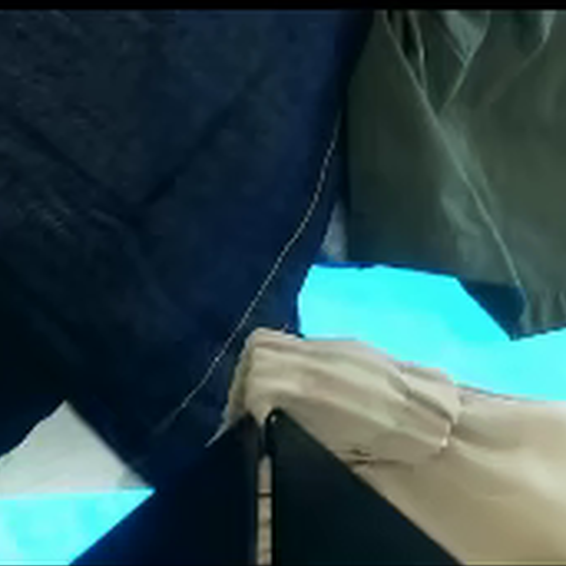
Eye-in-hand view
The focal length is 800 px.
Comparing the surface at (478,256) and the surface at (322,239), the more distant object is the surface at (478,256).
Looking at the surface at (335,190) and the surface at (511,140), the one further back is the surface at (511,140).
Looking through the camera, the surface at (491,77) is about 0.375 metres away.
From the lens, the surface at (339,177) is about 0.307 metres away.
